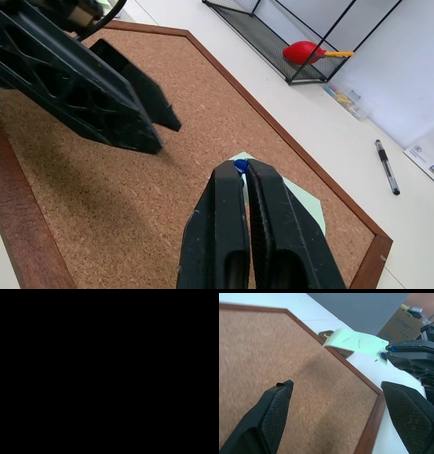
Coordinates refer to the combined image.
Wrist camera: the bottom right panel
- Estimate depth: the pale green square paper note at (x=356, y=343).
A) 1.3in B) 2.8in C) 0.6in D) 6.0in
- D)
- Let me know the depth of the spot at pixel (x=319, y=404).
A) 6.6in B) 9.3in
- A)
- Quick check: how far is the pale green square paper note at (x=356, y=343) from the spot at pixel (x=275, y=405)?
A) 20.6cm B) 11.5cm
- B)
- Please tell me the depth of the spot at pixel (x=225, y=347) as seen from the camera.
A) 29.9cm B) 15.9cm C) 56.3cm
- B)
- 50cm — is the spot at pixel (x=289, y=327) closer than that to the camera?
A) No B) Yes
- B)
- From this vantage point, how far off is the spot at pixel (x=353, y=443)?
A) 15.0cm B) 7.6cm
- A)
